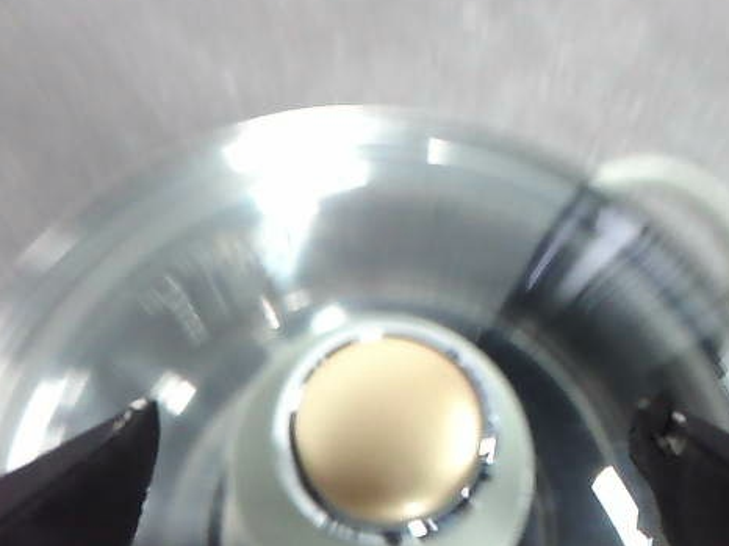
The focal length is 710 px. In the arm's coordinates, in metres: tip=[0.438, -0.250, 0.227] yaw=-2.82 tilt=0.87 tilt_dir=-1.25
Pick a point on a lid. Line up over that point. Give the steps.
Lid: pixel (435, 495)
Spot straight below the gripper: (398, 449)
Gap right in the picture ≈ 0.008 m
Gap up in the picture ≈ -0.009 m
Picture right, in the arm's axes = (cos(yaw), sin(yaw)) = (cos(-2.82), sin(-2.82)) = (-0.949, -0.316)
Picture up, in the arm's axes = (-sin(yaw), cos(yaw)) = (0.316, -0.949)
Move = gap right · picture right + gap up · picture up = 0.008 · (-0.949, -0.316) + (-0.009) · (0.316, -0.949) = (-0.010, 0.006) m
New position = tip + move = (0.438, -0.250) + (-0.010, 0.006) = (0.428, -0.244) m
Distance to move = √((-0.010)² + 0.006²) = 0.012 m
Lined up before moving (within 0.02 m)? 0.012 < 0.02, so yes
